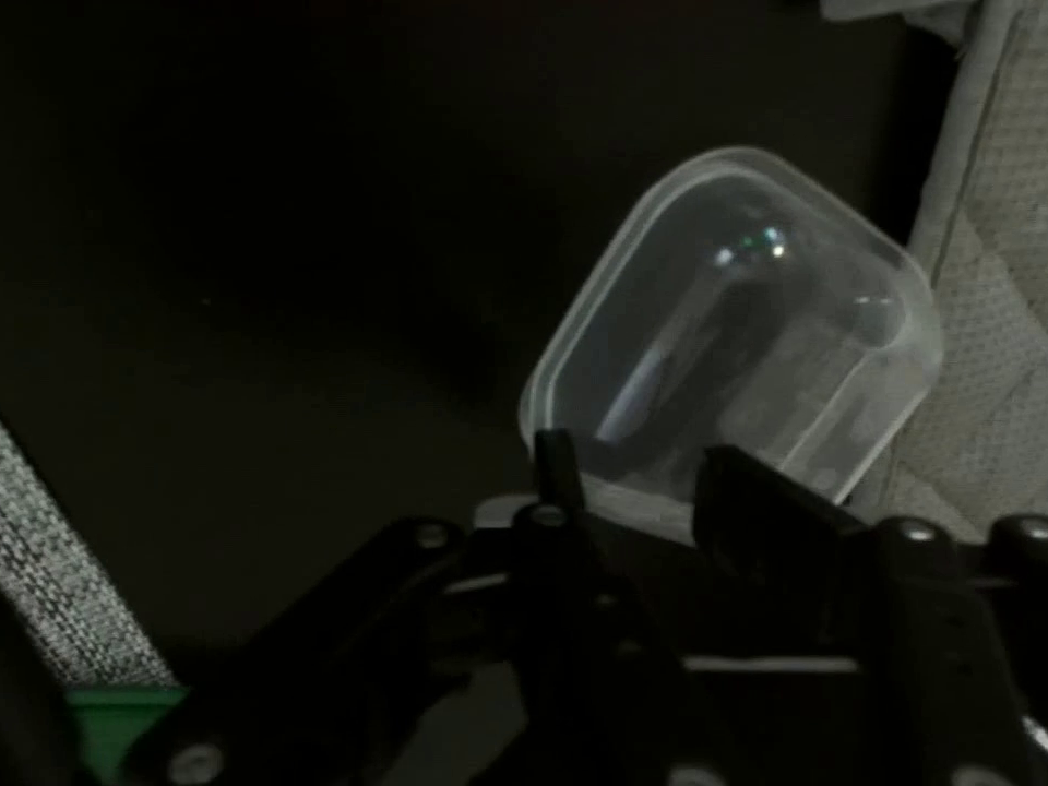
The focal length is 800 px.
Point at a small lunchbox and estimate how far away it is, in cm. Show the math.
Location: (727, 333)
Edge pixels: (652, 493), (844, 204)
Apparent size = sqrt((844 - 652)^2 + (493 - 204)^2) = 347 px
Real size ≈ 8.1 cm
Depth = focal length * real size / apparent size = 800 * 8.1 / 347 = 18.7 cm
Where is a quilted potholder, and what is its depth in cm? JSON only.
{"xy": [1015, 361], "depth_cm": 22.8}
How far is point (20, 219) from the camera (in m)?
0.131
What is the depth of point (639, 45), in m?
0.153
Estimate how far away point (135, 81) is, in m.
0.127
